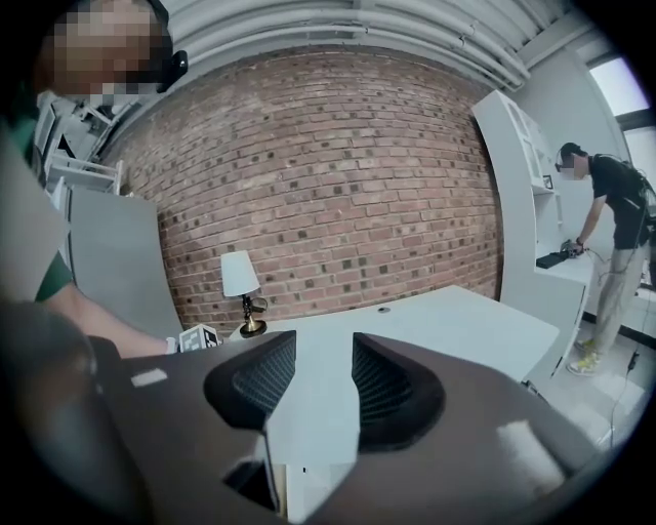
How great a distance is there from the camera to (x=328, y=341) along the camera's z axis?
0.522 m

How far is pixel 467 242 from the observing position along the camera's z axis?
0.734 meters

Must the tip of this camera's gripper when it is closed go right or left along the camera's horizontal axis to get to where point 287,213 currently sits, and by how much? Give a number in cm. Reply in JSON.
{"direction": "left", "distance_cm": 16.5}

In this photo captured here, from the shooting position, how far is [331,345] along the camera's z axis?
50.5cm

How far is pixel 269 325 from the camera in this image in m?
0.697

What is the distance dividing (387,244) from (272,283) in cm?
58.6

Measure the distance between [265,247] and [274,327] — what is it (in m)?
0.376

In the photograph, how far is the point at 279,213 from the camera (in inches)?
26.80

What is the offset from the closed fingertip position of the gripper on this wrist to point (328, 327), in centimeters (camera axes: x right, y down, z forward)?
(2.0, 24.8, 51.4)

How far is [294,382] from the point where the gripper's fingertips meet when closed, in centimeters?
39.3

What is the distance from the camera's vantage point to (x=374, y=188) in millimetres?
684

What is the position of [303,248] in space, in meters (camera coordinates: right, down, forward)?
(-0.098, -0.035, 0.703)

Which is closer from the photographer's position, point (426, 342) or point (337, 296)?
point (426, 342)

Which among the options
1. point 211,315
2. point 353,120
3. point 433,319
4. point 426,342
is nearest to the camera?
point 426,342

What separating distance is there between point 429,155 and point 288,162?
29.70 inches

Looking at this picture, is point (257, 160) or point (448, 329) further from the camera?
point (257, 160)

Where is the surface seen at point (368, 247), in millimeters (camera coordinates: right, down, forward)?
(203, -40, 715)

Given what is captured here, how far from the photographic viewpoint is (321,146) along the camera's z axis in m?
0.649

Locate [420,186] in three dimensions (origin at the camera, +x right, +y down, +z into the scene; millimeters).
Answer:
(492, -361, 689)

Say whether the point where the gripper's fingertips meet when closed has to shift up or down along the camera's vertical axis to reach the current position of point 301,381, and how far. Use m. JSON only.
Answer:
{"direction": "down", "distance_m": 0.292}

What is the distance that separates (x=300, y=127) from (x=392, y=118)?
494mm

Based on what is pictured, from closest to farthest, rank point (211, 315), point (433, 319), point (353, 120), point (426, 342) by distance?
1. point (426, 342)
2. point (433, 319)
3. point (353, 120)
4. point (211, 315)

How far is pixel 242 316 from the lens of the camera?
728 mm

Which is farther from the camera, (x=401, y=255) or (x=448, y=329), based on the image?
(x=401, y=255)

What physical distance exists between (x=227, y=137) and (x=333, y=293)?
3.222ft

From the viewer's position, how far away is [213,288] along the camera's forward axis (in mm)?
706

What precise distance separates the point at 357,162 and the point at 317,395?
88.2 cm
